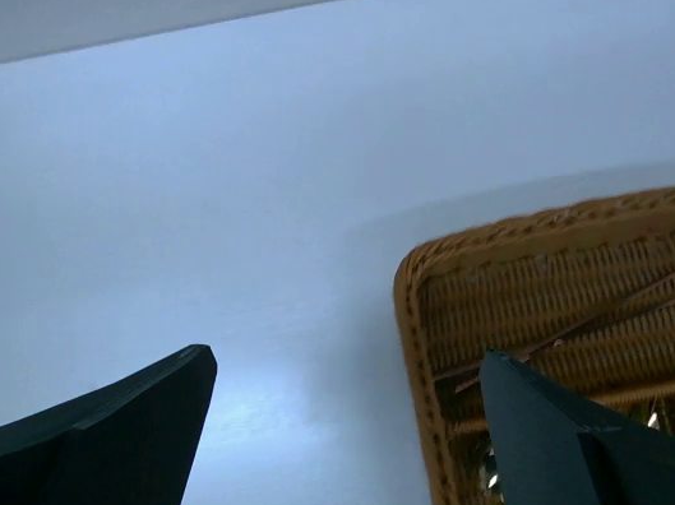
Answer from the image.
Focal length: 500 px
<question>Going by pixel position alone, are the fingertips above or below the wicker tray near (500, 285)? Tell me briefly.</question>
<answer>In the photo, the fingertips are below the wicker tray near (500, 285).</answer>
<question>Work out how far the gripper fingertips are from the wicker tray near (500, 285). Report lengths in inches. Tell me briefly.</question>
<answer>About 10.1 inches straight-line.</answer>
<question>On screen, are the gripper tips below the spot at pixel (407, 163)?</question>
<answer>Yes.</answer>
